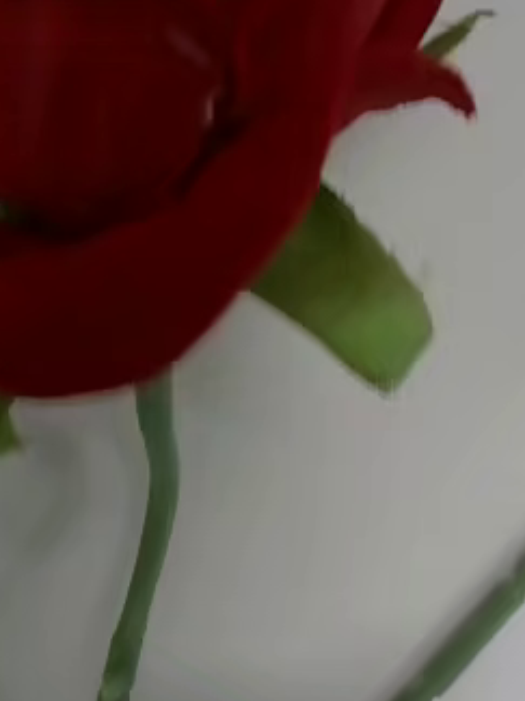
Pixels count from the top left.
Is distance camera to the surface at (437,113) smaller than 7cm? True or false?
false
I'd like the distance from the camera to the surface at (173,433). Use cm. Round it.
14cm
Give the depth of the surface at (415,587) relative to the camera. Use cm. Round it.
17cm
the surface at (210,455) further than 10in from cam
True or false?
false
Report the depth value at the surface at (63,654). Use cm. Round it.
15cm
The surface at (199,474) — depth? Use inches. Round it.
6in
